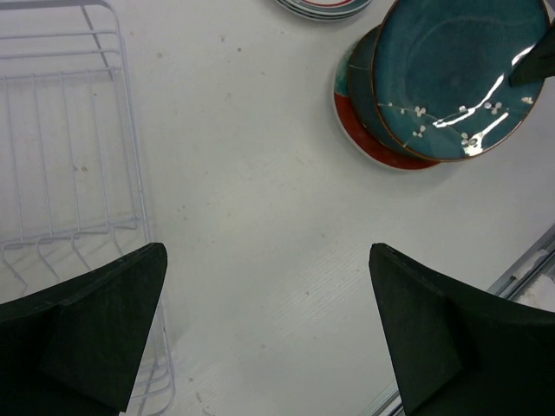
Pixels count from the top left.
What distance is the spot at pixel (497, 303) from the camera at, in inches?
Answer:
I'd estimate 3.1 inches.
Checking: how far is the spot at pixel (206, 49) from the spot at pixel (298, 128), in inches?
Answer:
About 6.5 inches apart.
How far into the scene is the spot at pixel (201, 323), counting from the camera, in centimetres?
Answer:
Estimated at 40.9 centimetres.
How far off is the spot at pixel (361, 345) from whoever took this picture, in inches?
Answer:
Somewhere near 17.4 inches.
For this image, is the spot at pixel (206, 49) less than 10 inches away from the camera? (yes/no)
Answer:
no
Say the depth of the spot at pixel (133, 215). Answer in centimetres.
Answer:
It's 41.1 centimetres away.
